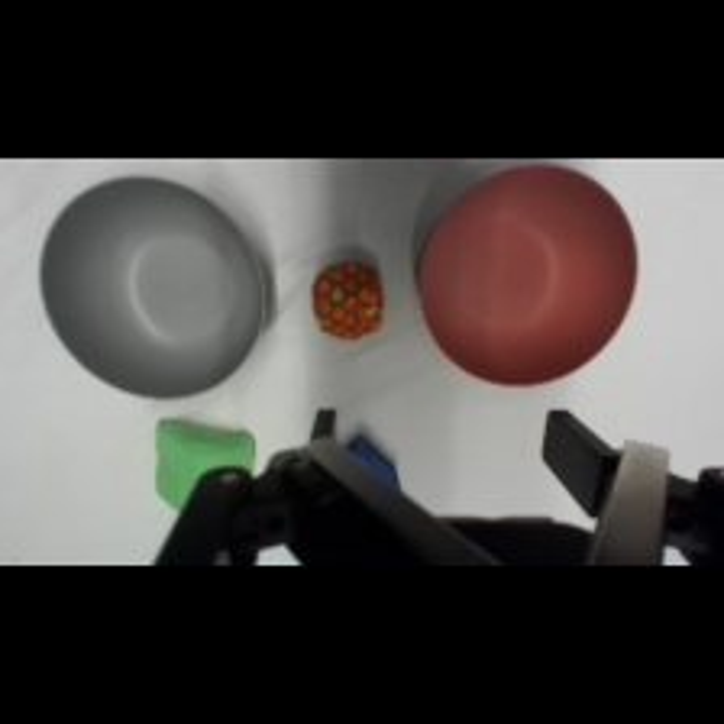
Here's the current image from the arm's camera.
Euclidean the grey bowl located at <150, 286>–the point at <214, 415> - 13.8 cm
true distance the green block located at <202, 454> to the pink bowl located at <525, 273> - 34.5 cm
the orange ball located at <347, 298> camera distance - 31.8 cm
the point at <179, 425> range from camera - 38.9 cm
